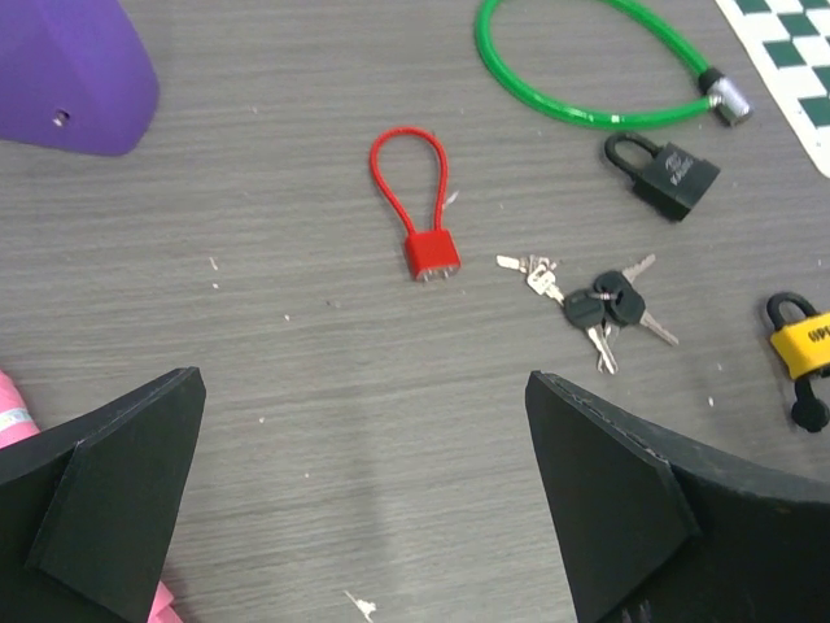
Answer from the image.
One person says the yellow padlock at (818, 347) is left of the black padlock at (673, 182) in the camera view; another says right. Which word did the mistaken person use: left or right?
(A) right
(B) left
B

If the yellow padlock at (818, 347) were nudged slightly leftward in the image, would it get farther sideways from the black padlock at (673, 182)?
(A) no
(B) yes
A

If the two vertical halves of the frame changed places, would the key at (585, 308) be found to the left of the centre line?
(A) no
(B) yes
B

